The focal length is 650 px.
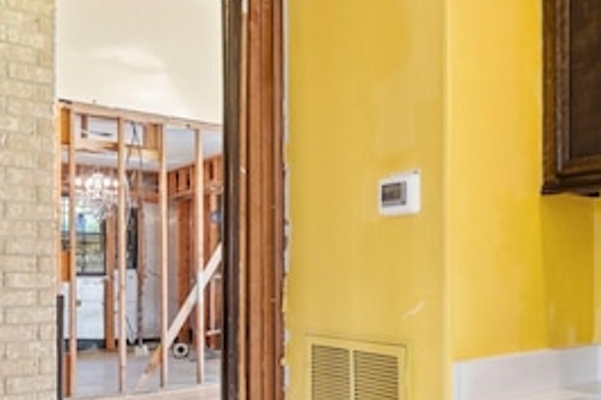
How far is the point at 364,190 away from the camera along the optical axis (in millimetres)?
1942

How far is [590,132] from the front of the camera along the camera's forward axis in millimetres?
1732

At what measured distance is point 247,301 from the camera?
7.23 ft

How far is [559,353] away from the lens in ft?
6.02

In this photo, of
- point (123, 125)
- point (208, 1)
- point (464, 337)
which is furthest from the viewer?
point (123, 125)

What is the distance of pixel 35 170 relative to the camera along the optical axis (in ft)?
12.0

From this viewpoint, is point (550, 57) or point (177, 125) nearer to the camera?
point (550, 57)

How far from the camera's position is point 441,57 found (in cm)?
170

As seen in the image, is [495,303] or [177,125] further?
[177,125]

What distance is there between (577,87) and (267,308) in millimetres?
1203

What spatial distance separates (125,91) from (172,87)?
0.44 metres

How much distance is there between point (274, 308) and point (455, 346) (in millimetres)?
810

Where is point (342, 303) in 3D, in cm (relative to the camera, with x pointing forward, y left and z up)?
(200, -14, -32)

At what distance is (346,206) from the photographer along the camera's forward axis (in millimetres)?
2016

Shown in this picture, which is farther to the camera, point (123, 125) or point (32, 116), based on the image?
point (123, 125)

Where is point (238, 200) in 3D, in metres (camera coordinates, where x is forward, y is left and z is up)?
(2.24, 0.19, -0.01)

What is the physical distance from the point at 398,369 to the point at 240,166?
2.92ft

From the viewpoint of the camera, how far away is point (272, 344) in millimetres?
2225

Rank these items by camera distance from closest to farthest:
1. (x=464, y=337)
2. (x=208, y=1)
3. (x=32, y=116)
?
1. (x=464, y=337)
2. (x=32, y=116)
3. (x=208, y=1)

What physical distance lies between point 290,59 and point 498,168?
2.97ft

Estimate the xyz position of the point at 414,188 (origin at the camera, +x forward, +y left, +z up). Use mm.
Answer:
(1748, -313, 27)

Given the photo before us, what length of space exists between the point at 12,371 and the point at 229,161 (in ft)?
6.57

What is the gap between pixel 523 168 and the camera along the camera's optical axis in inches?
71.1
